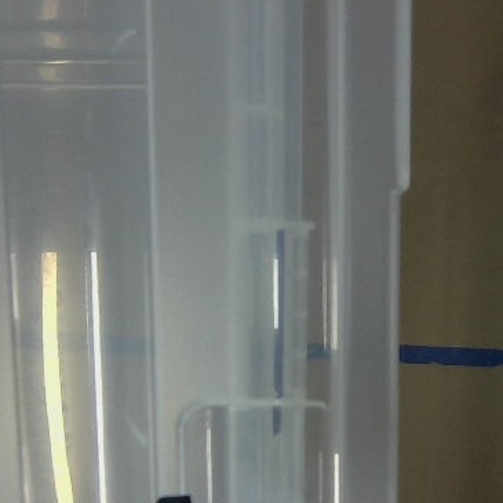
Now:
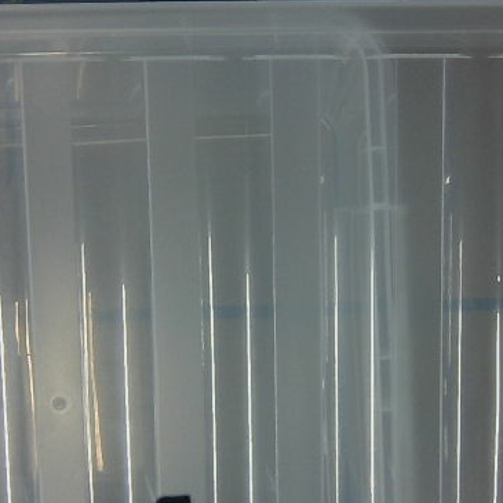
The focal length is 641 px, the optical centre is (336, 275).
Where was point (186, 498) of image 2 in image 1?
on the gripper
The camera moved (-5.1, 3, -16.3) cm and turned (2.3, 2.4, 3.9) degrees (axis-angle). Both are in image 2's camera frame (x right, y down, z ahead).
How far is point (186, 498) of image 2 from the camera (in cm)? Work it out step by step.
Match in image 1: it moves with the camera, so can't triangulate
Estimated depth ≈ 14.3 cm
